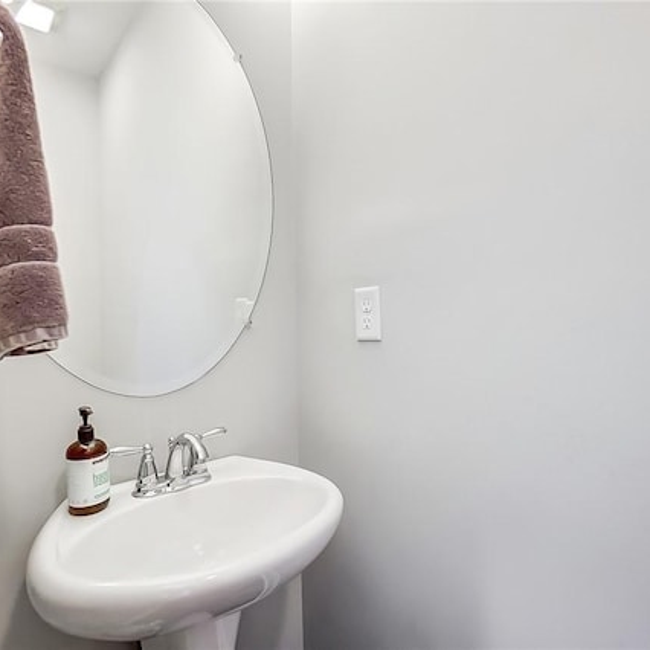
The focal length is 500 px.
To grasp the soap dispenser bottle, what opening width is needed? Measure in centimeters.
7.1
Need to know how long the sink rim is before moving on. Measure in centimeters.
46.0
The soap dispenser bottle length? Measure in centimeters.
19.3
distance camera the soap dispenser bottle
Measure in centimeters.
89.2
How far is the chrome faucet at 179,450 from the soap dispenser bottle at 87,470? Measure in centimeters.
18.4
